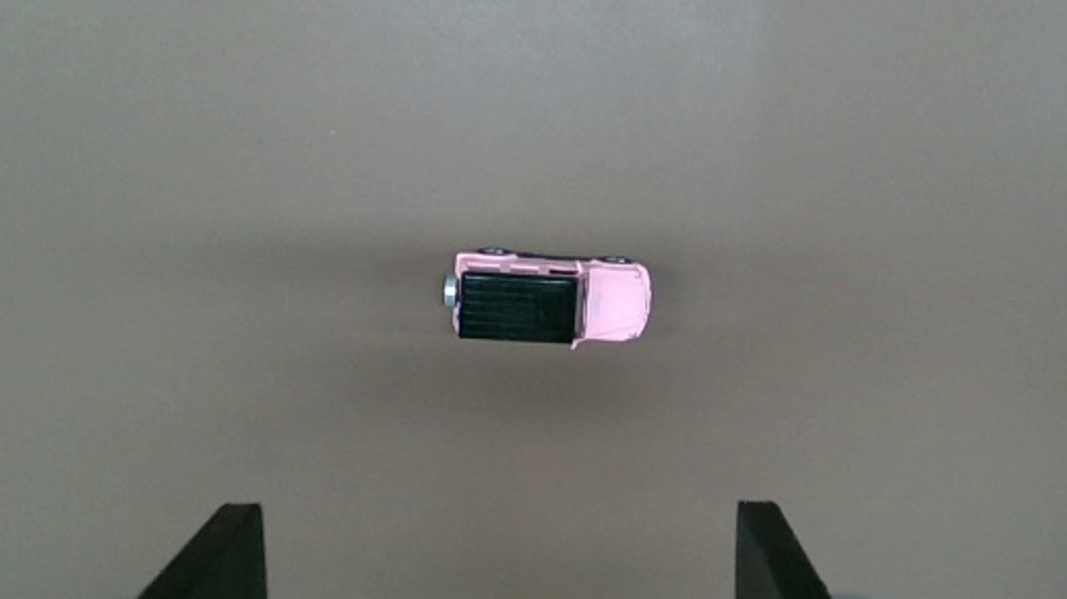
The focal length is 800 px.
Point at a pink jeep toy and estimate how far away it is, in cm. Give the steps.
Position in the image: (501, 294)
Opposite edges: (444, 290), (651, 305)
Apparent size = √((651 - 444)² + (305 - 290)²) = 208 px
Real size ≈ 13.2 cm
Depth = focal length · real size / apparent size = 800 · 13.2 / 208 = 50.8 cm
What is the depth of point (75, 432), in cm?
53.7
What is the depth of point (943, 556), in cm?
57.8
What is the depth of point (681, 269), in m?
0.540
